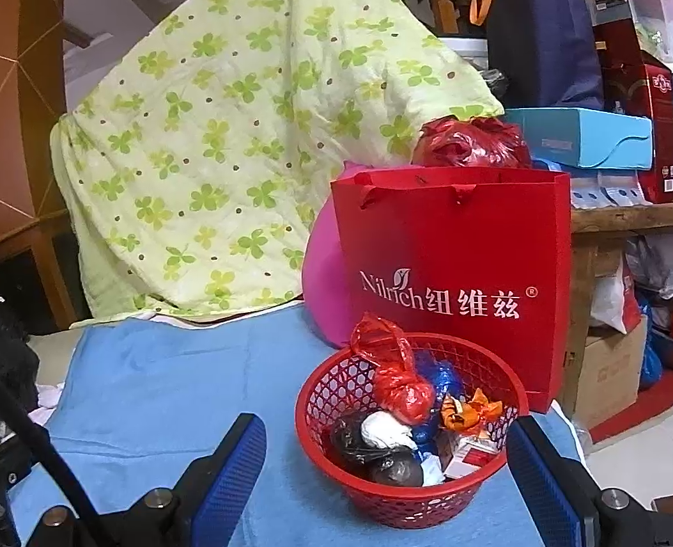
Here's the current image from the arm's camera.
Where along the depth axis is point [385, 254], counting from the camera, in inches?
Approx. 20.8in
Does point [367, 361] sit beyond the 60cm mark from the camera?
No
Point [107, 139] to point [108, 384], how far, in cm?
Approx. 85.5cm
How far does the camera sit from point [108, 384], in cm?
Approx. 79.7cm
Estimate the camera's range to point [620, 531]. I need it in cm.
Approx. 5.2cm
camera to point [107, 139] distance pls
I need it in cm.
Approx. 115.7cm
